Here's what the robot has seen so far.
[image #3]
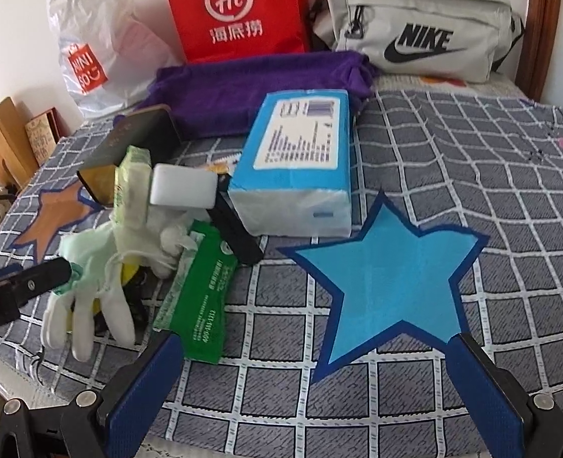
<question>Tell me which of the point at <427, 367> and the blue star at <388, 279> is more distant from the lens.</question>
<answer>Looking at the point at <427, 367> and the blue star at <388, 279>, the one further back is the blue star at <388, 279>.</answer>
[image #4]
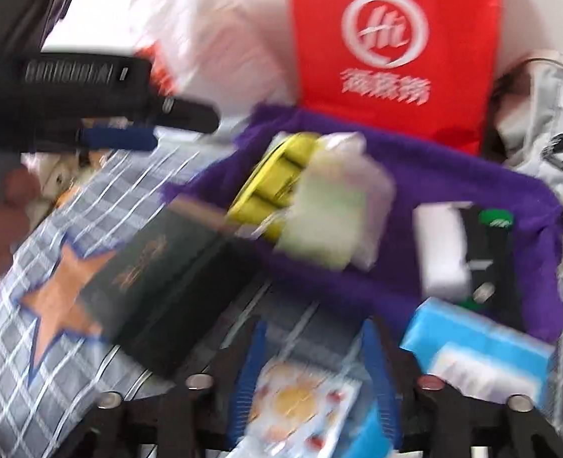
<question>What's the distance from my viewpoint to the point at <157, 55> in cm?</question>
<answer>Looking through the camera, the point at <157, 55> is about 31.3cm away.</answer>
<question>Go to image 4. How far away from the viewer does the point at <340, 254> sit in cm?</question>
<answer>The estimated depth of the point at <340, 254> from the camera is 22.1cm.</answer>
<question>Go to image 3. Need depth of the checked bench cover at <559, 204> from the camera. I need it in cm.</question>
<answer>The depth of the checked bench cover at <559, 204> is 22.4cm.</answer>
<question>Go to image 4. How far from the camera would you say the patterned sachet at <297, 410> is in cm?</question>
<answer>The camera sees the patterned sachet at <297, 410> at a depth of 16.8cm.</answer>
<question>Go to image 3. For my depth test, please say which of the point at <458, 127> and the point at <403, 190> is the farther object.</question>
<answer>Of the point at <458, 127> and the point at <403, 190>, the one farther from the camera is the point at <458, 127>.</answer>
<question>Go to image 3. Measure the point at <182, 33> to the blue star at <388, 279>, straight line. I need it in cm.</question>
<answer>Measured point to point, the point at <182, 33> and the blue star at <388, 279> are 54.5cm apart.</answer>
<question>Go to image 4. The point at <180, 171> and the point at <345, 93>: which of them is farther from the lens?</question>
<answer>For the point at <180, 171> versus the point at <345, 93>, the deeper object is the point at <180, 171>.</answer>
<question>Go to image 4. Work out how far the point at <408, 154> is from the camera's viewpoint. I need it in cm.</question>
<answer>The point at <408, 154> sits 31.4cm from the camera.</answer>
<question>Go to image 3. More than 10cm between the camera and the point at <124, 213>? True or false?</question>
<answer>true</answer>
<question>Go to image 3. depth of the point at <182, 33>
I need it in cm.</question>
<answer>The camera's distance to the point at <182, 33> comes out to 47.0cm.</answer>
